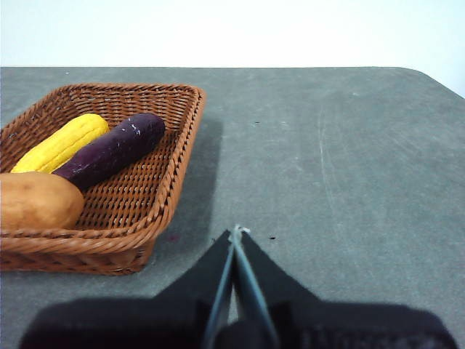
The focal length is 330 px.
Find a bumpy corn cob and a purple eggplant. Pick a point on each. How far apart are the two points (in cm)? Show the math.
Bumpy corn cob: at (57, 149), depth ≈ 31.8 cm
Purple eggplant: at (133, 138), depth ≈ 34.4 cm
Difference in the image plane ≈ 6.6 cm
Depth difference = 34.4 − 31.8 = 2.6 cm
Straight-line distance = √(difference in the image plane² + depth difference²) = √(6.6² + 2.6²) = 7.1 cm
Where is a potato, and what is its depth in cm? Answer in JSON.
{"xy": [39, 200], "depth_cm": 23.1}
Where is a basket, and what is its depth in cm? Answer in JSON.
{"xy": [129, 207], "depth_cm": 31.1}
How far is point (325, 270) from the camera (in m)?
0.264
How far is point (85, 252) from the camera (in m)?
0.204
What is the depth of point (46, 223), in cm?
23.1
